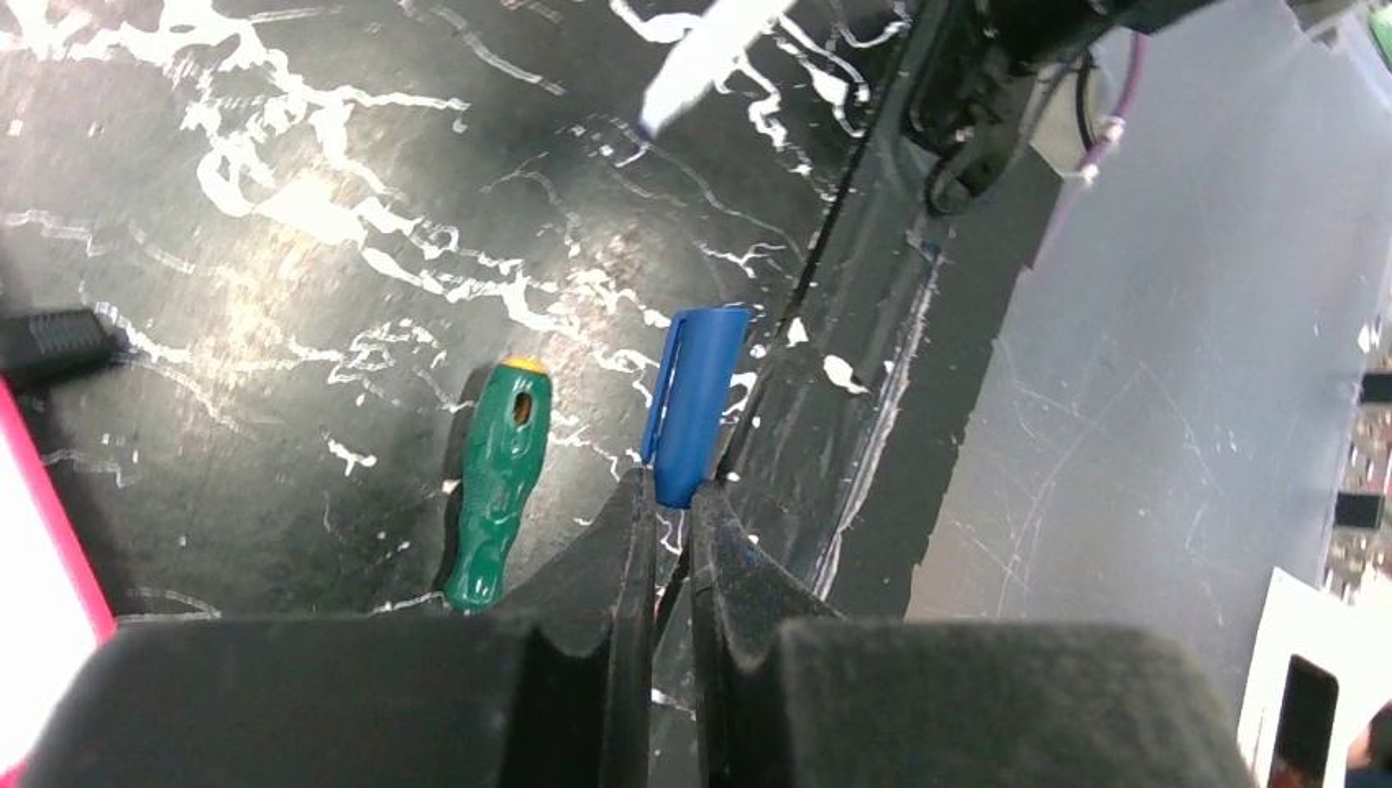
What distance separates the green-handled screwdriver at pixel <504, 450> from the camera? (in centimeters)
It's about 24.0 centimeters away.

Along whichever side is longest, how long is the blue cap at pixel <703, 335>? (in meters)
About 0.039 meters.

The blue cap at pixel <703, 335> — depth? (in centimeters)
It's 13.8 centimeters away.

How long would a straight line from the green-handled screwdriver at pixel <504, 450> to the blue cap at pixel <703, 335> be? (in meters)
Estimated: 0.124 meters.

